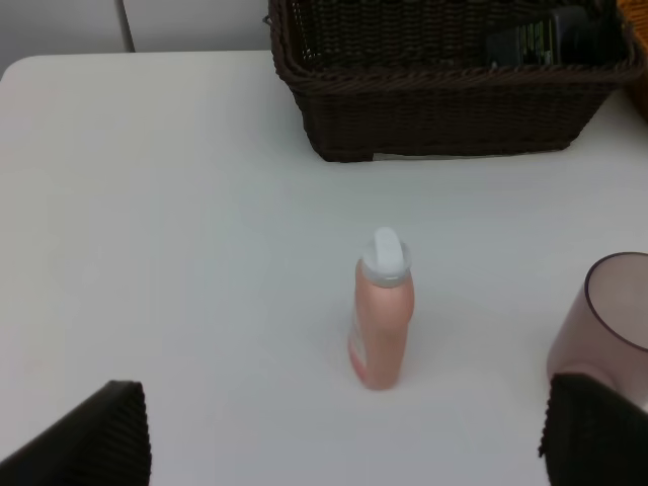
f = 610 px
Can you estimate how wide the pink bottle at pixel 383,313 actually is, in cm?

~3.3 cm

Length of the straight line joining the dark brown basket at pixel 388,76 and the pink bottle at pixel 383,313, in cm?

~19.6 cm

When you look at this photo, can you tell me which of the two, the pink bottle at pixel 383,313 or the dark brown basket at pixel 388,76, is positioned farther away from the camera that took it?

the dark brown basket

